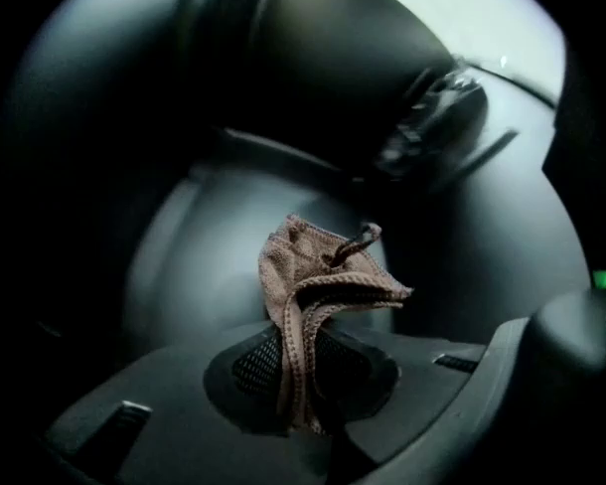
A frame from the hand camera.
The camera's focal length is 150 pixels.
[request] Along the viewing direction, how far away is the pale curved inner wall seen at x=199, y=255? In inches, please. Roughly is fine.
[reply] 5 in
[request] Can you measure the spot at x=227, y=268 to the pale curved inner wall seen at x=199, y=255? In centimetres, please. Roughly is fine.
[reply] 3 cm
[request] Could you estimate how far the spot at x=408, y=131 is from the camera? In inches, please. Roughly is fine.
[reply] 6 in
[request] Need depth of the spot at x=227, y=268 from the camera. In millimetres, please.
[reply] 140 mm
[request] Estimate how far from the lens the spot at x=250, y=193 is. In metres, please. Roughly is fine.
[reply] 0.18 m
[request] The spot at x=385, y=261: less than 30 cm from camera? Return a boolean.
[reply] true
